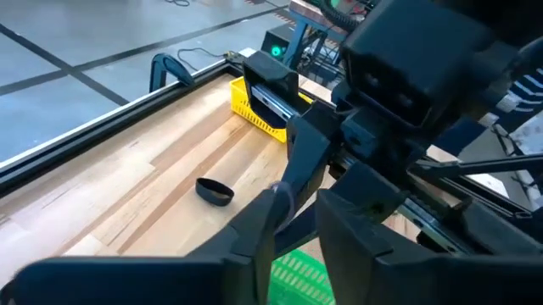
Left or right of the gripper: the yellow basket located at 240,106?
left

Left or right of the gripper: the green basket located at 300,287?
right

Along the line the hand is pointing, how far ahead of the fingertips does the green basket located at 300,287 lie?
0.144 m

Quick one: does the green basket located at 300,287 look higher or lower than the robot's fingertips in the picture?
lower

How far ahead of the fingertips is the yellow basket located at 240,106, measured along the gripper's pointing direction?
0.419 m

